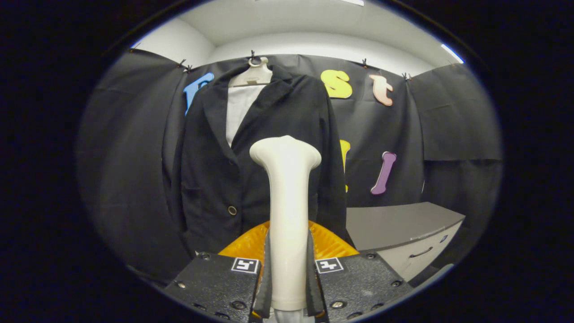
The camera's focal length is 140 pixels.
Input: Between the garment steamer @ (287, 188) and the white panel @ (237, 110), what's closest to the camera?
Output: Going with the garment steamer.
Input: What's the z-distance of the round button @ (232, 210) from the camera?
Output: Looks like 270 millimetres.
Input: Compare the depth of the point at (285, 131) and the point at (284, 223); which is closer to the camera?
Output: That's the point at (284, 223).
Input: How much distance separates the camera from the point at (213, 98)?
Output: It's 289 millimetres away.
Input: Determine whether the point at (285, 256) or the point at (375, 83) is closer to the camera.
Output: Going with the point at (285, 256).
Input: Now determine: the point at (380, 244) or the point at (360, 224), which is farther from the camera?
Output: The point at (360, 224).
